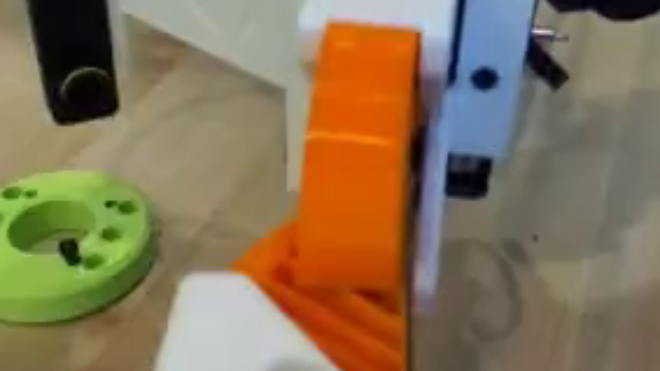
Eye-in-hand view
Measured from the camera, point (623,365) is 36cm away.
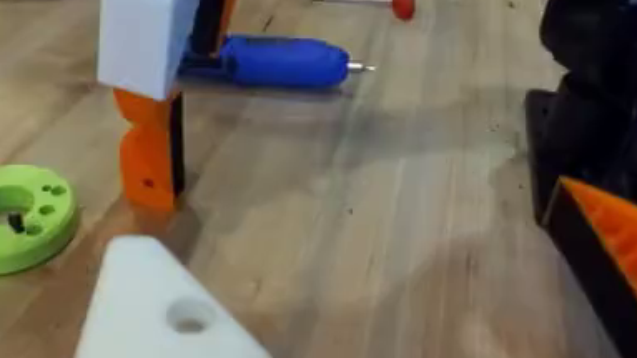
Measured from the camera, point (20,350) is 31cm away.
